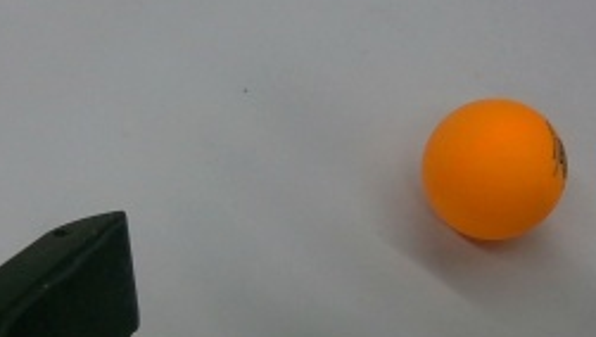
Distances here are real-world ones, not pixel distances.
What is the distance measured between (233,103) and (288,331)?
8.4 centimetres

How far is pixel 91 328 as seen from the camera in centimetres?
7.1

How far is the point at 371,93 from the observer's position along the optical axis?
0.186 metres

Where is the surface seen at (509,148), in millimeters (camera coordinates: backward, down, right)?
(-127, -5, 53)

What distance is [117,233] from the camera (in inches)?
3.12

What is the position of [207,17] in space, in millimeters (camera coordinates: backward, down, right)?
(-210, -59, -35)

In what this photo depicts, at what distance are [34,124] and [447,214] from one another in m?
0.143

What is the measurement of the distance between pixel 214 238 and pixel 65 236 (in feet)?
0.281

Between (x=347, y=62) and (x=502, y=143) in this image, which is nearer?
(x=502, y=143)

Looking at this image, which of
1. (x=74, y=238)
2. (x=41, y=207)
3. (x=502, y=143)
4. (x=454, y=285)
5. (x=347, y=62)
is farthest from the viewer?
(x=347, y=62)

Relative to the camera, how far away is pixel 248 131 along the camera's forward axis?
0.181 m

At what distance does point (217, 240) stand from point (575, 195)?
0.116 m

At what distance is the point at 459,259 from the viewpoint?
153mm

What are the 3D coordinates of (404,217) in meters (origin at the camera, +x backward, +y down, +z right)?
(-0.161, 0.016, 0.034)

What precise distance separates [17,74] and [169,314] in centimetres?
11.2

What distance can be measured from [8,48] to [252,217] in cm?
12.0

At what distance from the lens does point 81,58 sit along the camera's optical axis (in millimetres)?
202

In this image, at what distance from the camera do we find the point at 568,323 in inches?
5.55

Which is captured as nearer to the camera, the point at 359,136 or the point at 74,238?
the point at 74,238

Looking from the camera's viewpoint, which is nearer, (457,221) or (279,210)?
(457,221)

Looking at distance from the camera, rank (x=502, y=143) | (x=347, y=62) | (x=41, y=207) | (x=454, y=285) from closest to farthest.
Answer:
(x=502, y=143) < (x=454, y=285) < (x=41, y=207) < (x=347, y=62)

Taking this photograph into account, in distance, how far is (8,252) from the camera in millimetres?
164

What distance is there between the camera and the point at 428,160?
145 millimetres
